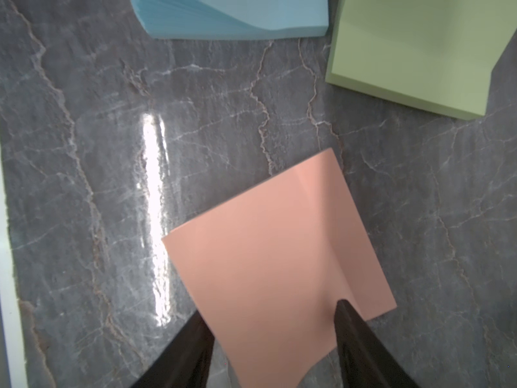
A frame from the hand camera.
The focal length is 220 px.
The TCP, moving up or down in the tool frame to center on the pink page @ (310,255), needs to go 2.1 centimeters up.
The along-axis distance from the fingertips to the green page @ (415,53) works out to 5.1 centimeters.
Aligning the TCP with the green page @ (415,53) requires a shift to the right.
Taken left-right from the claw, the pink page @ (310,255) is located 1.5 centimeters to the right.
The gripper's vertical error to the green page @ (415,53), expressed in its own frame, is 9.5 centimeters up.
